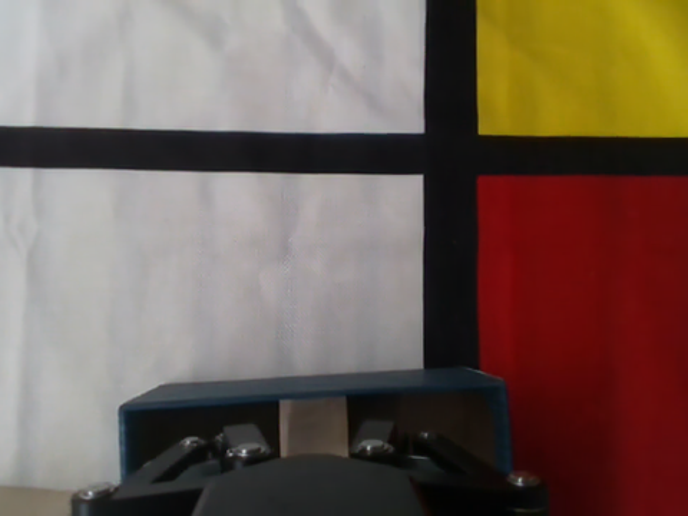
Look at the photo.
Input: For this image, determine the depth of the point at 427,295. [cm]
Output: 32.1
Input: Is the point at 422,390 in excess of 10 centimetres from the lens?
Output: yep
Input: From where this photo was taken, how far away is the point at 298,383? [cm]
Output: 28.3
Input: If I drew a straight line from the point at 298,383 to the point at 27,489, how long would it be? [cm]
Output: 13.9
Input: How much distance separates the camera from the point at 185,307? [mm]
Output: 314
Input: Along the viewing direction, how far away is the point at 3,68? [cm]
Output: 31.7
